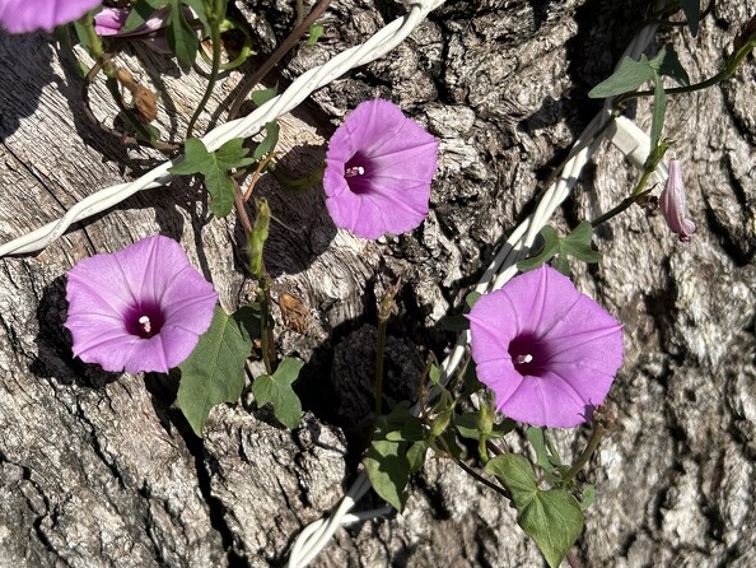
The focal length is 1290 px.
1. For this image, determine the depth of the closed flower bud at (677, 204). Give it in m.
0.365 metres
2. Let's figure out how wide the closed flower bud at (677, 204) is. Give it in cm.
0.7 centimetres
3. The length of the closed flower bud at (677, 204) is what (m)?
0.023 metres
